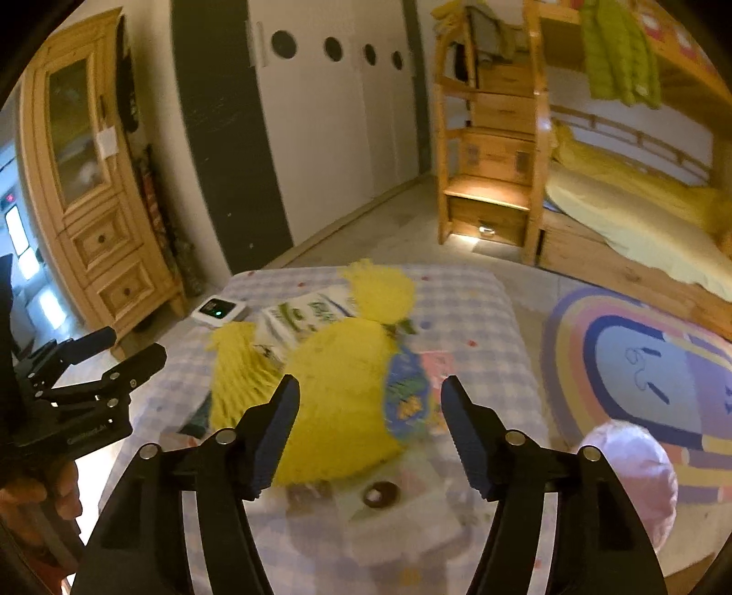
Checking: how far is the spot at (333, 235) from my camera right now?
=> Approx. 157.6 cm
Checking: how far is the spot at (182, 460) from my camera right now?
=> Approx. 6.3 cm
Checking: how far is the spot at (231, 316) from my camera right now?
=> Approx. 35.5 cm
Checking: how far is the spot at (229, 303) from my camera right now?
=> Approx. 38.0 cm
Checking: how far is the spot at (307, 480) from my camera right now?
=> Approx. 14.9 cm
Checking: how far is the spot at (433, 328) from my camera right now?
=> Approx. 32.0 cm
How much distance separates the camera from the spot at (424, 270)?
=> Approx. 41.7 cm
What is the Euclidean distance between the spot at (433, 328) and the spot at (333, 235)?
=> Approx. 136.6 cm
